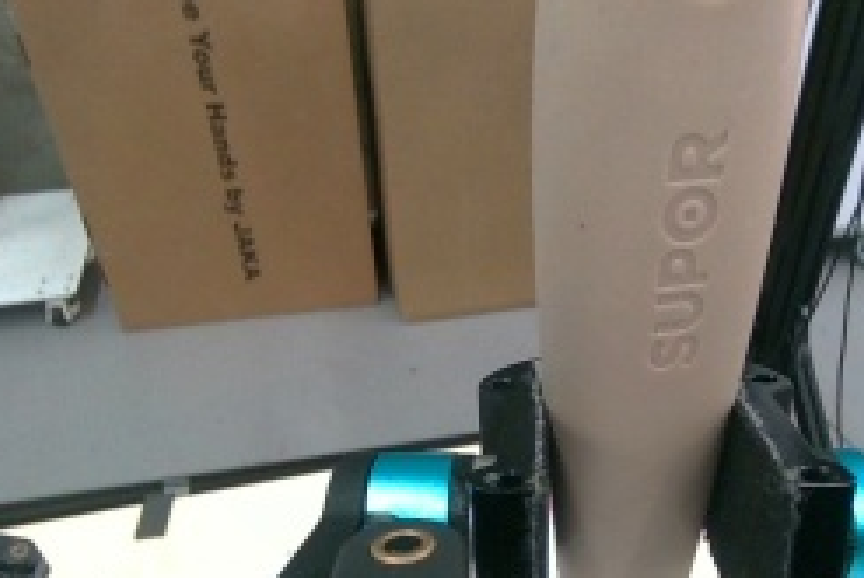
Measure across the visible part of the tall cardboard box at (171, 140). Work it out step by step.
Actual size ≈ 60.5 cm
Opposite edges: (62, 153), (354, 121)
Apparent size = √((354 - 62)² + (153 - 121)²) = 294 px
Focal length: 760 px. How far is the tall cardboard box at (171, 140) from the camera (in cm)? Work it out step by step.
Depth = focal length · actual size / apparent size = 760 · 60.5 / 294 = 156.4 cm
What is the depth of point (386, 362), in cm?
185.5
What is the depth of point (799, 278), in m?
1.324
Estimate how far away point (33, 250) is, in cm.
203.5
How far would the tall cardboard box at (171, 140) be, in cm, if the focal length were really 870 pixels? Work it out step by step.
Depth = focal length · actual size / apparent size = 870 · 60.5 / 294 = 179.0 cm
